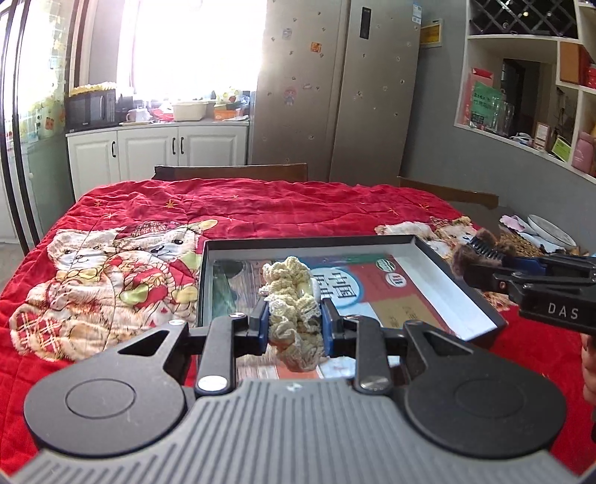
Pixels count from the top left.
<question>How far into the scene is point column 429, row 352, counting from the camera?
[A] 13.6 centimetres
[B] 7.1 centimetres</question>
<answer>[B] 7.1 centimetres</answer>
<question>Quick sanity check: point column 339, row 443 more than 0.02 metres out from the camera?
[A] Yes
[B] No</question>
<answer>[A] Yes</answer>
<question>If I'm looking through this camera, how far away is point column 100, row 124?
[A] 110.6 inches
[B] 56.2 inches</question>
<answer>[B] 56.2 inches</answer>
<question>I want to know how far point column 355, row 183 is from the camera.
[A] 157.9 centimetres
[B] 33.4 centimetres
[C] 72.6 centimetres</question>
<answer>[A] 157.9 centimetres</answer>
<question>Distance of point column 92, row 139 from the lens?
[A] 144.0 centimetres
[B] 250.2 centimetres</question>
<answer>[A] 144.0 centimetres</answer>
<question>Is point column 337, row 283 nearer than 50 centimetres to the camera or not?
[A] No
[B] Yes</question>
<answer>[B] Yes</answer>
